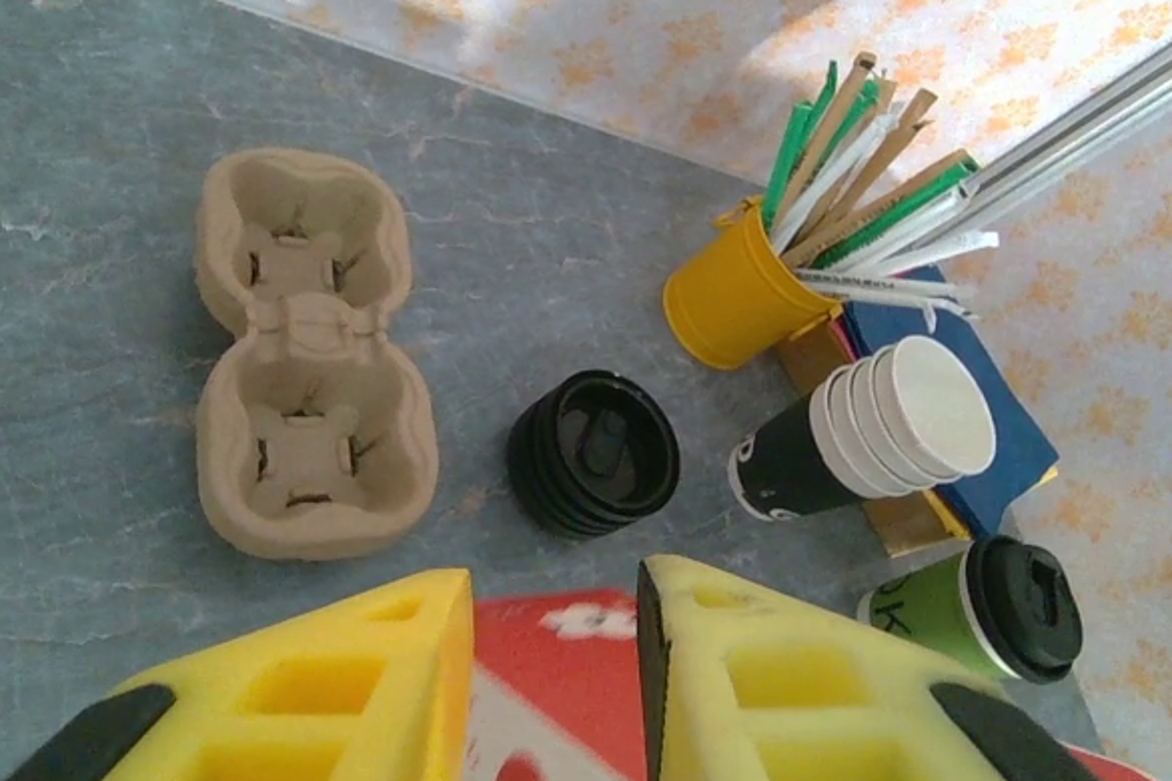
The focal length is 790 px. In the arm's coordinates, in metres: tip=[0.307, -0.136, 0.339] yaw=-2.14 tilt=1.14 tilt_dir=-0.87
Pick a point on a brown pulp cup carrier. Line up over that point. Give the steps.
Brown pulp cup carrier: pixel (315, 421)
Where the gripper would land: (145, 771)
Gap right in the picture ≈ 0.036 m
Gap up in the picture ≈ 0.156 m
Picture right, in the arm's axes = (cos(yaw), sin(yaw)) = (cos(-2.14), sin(-2.14)) = (-0.539, -0.842)
Picture up, in the arm's axes = (-sin(yaw), cos(yaw)) = (0.842, -0.539)
Move = gap right * picture right + gap up * picture up = 0.036 * (-0.539, -0.842) + 0.156 * (0.842, -0.539) = (0.112, -0.114) m
New position = tip + move = (0.307, -0.136) + (0.112, -0.114) = (0.419, -0.250) m
Length of the move = sqrt(0.112^2 + (-0.114)^2) = 0.160 m
Lined up already (within 0.02 m)? 0.160 >= 0.02, so no
